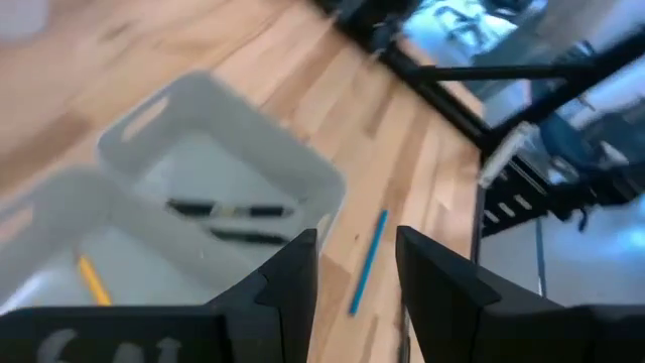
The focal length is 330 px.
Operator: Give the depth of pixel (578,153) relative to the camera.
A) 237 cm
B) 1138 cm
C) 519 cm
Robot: A
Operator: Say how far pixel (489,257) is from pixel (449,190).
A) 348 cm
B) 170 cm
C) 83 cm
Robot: B
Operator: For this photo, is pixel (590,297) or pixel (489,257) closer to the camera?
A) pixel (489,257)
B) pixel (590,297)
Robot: A
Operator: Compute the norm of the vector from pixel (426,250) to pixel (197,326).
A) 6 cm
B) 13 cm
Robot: A
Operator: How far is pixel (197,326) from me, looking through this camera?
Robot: 4 cm.
